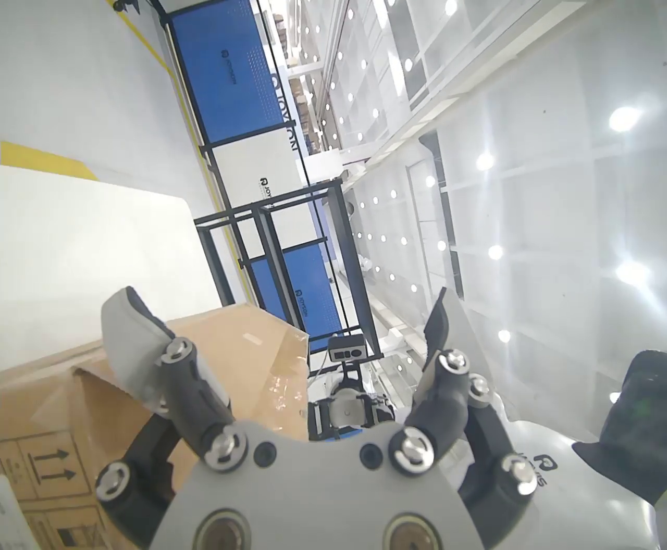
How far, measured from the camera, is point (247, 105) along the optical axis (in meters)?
2.753

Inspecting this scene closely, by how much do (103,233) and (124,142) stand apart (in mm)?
1600

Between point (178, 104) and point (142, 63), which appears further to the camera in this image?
point (178, 104)

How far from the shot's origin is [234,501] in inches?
1.87

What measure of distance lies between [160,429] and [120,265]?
15.18 inches

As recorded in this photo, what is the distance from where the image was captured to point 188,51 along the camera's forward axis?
253.2 centimetres

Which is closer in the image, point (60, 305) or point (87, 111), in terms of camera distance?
point (60, 305)

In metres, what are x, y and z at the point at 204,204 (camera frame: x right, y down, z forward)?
(-1.190, -0.787, 2.576)

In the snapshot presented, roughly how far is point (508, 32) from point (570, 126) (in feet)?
4.746

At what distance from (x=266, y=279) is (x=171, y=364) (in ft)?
10.620

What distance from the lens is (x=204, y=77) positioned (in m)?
2.622

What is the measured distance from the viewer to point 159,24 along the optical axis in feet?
7.663

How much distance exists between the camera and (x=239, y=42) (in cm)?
256.6

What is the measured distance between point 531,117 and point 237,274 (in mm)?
4524

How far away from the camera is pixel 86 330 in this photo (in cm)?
28.3

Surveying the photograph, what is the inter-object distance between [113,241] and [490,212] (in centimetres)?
494.9

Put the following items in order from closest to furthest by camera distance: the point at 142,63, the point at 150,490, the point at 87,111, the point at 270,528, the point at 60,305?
the point at 270,528 → the point at 150,490 → the point at 60,305 → the point at 87,111 → the point at 142,63

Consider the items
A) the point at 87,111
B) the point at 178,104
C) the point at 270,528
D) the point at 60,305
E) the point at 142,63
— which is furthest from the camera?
the point at 178,104

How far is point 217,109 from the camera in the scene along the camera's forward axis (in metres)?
2.729

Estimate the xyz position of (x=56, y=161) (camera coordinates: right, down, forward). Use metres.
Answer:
(-1.076, -0.486, 0.932)

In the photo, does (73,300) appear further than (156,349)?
Yes

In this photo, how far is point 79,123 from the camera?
110.3 centimetres

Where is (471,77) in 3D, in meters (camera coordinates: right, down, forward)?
(2.184, -2.898, 3.360)
